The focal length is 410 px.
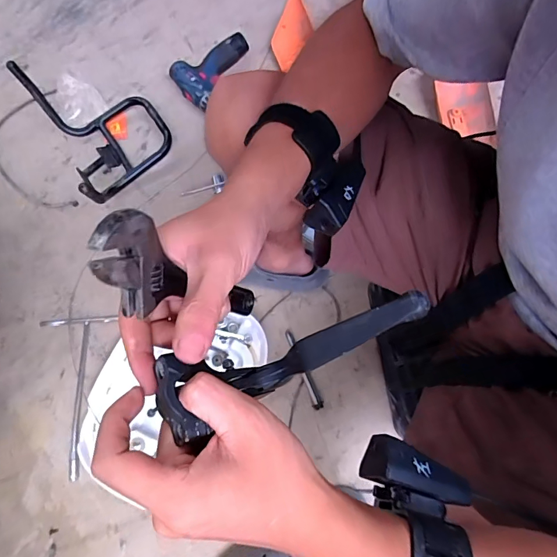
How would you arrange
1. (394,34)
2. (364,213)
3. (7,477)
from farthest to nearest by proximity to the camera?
(7,477) → (364,213) → (394,34)

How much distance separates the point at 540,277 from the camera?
31.6 cm

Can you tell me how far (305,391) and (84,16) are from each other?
3.461ft

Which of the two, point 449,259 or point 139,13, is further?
point 139,13

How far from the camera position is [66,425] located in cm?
72.2

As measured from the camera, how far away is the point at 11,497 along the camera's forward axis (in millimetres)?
685

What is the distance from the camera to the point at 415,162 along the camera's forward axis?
16.07 inches

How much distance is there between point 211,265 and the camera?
0.748 ft

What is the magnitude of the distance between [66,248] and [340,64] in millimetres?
706

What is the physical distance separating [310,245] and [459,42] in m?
0.499

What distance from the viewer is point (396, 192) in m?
0.409

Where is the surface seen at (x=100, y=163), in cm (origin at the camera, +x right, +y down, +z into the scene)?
(-37.9, -24.5, 87.5)

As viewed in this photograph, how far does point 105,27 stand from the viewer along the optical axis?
102.5 cm

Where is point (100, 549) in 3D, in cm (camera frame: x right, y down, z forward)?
(-29.1, 44.3, 65.7)

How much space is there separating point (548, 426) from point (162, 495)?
1.128 feet

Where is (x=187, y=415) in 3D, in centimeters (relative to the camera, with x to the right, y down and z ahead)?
(-4.8, 7.3, 21.4)

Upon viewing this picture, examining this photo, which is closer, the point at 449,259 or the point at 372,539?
the point at 372,539

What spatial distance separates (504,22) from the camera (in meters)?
0.269

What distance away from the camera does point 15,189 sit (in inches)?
33.89

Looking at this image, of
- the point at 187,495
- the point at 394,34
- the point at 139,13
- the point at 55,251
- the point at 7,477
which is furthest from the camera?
the point at 139,13

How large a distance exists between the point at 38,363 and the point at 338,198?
0.685 meters

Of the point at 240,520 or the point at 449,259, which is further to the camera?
the point at 449,259

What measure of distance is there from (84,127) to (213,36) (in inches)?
14.98
